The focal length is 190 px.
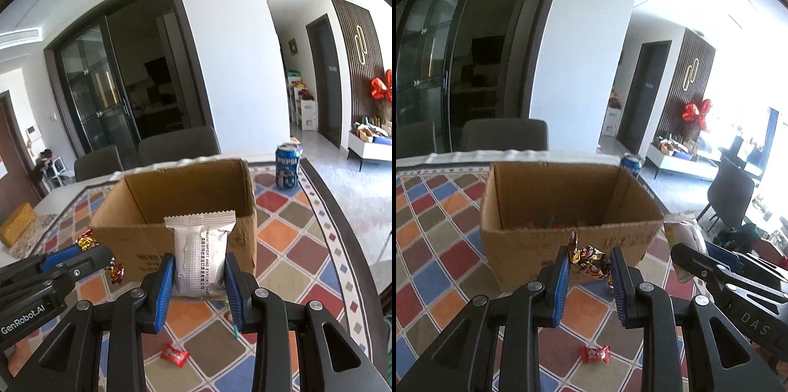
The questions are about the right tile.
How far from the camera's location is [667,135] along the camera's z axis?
2415 millimetres

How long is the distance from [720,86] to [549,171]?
10.870 feet

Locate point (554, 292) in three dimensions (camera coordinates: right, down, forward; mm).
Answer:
(-17, 43, 74)

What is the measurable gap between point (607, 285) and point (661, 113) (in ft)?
8.45

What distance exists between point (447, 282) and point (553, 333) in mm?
196

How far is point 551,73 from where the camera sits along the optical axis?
1099 millimetres

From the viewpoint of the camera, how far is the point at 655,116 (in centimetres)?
243.1

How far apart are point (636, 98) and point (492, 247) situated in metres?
3.70

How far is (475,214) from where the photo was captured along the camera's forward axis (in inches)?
14.02

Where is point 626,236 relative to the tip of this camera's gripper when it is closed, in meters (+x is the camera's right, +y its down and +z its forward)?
(0.044, 0.008, 0.094)

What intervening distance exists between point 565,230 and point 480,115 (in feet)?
11.35

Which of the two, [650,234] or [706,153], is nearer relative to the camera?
[650,234]

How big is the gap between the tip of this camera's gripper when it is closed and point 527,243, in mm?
84

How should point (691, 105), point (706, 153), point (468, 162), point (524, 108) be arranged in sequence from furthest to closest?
1. point (706, 153)
2. point (691, 105)
3. point (524, 108)
4. point (468, 162)

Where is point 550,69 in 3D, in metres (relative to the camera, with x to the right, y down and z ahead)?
(-0.290, -0.902, 1.076)

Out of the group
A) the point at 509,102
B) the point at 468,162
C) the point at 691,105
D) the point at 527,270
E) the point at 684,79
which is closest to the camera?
the point at 527,270

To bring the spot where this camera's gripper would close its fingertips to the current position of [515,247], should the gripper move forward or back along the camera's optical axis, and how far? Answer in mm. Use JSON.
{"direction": "forward", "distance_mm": 51}

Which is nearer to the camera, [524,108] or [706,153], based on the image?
[524,108]

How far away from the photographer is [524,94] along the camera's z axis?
3.721 feet

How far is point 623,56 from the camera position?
3.10 meters

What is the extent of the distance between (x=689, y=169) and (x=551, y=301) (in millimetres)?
2863

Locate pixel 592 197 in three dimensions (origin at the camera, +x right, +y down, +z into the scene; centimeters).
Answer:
(0.1, 0.2, 36.0)

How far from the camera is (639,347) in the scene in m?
0.21

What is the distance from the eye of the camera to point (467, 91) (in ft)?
7.51

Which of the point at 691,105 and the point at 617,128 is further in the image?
the point at 617,128

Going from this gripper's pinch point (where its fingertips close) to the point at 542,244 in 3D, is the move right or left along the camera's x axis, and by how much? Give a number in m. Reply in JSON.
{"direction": "left", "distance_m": 0.051}

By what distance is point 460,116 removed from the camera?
2502mm
